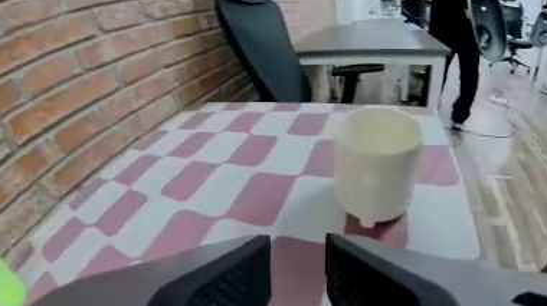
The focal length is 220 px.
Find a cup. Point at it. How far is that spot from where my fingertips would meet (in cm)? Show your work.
Where the fingertips would meet: pixel (313, 230), depth: about 11.0 cm
Cup: pixel (374, 186), depth: about 18.2 cm
Ahead = object depth - fingertip depth = 18.2 - 11.0 = 7.2 cm
Right of the fingertips: about 5.9 cm
Down from the fingertips: about -0.5 cm
Distance = sqrt(ahead^2 + right^2 + down^2) = sqrt(7.2^2 + 5.9^2 + (-0.5)^2) = 9.3 cm
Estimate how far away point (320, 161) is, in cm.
31.1
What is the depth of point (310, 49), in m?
1.06
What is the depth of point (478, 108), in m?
1.87
